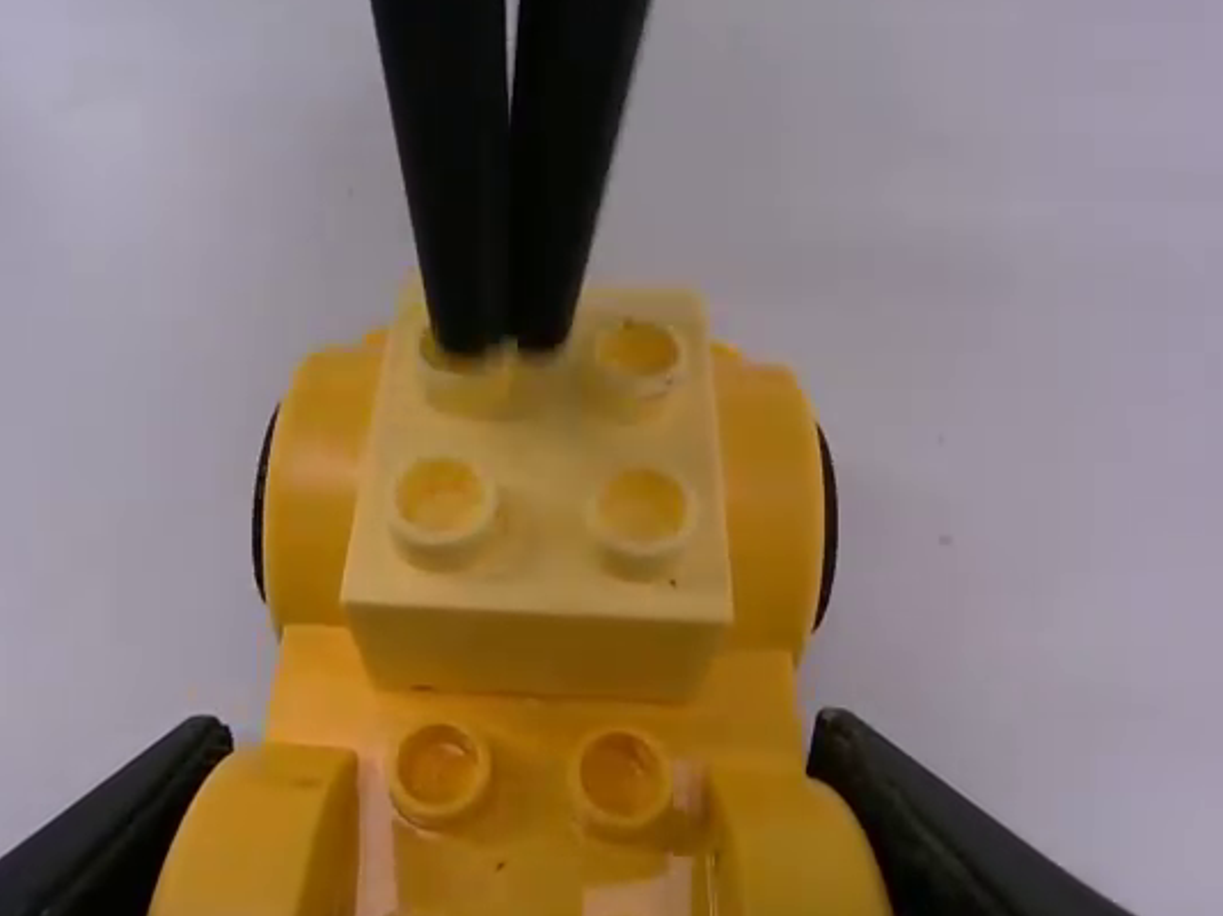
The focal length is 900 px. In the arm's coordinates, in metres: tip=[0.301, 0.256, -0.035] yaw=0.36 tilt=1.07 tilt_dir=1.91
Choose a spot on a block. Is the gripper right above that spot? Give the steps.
Block: at (541, 507)
Where the gripper would land: (517, 765)
Error right in the picture ≈ 0.001 m
Error up in the picture ≈ 0.012 m
Picture right, in the arm's axes = (cos(yaw), sin(yaw)) = (cos(0.36), sin(0.36)) = (0.936, 0.352)
Picture up, in the arm's axes = (-sin(yaw), cos(yaw)) = (-0.352, 0.936)
Move = error right × picture right + error up × picture up = 0.001 × (0.936, 0.352) + 0.012 × (-0.352, 0.936) = (-0.003, 0.012) m
New position = tip + move = (0.301, 0.256) + (-0.003, 0.012) = (0.298, 0.268) m
Distance to move = √((-0.003)² + 0.012²) = 0.012 m
Lined up (within 0.02 m)? 0.012 < 0.02, so yes
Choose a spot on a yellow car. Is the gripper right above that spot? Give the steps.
Yellow car: at (312, 678)
Where the gripper would land: (517, 765)
Error right in the picture ≈ -0.021 m
Error up in the picture ≈ 0.005 m
Picture right, in the arm's axes = (cos(yaw), sin(yaw)) = (cos(0.36), sin(0.36)) = (0.936, 0.352)
Picture up, in the arm's axes = (-sin(yaw), cos(yaw)) = (-0.352, 0.936)
Move = error right × picture right + error up × picture up = -0.021 × (0.936, 0.352) + 0.005 × (-0.352, 0.936) = (-0.021, -0.003) m
New position = tip + move = (0.301, 0.256) + (-0.021, -0.003) = (0.280, 0.253) m
Distance to move = √((-0.021)² + (-0.003)²) = 0.021 m
Lined up (within 0.02 m)? 0.021 ≥ 0.02, so no
